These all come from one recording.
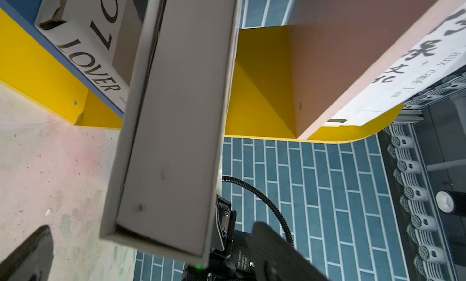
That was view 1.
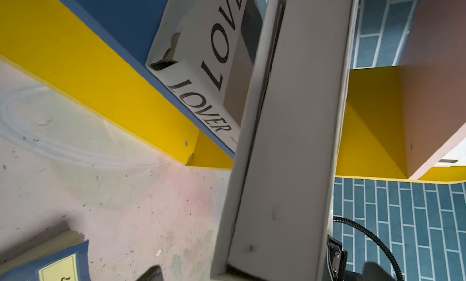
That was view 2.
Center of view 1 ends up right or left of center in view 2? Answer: Right.
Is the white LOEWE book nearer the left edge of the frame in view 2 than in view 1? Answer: No.
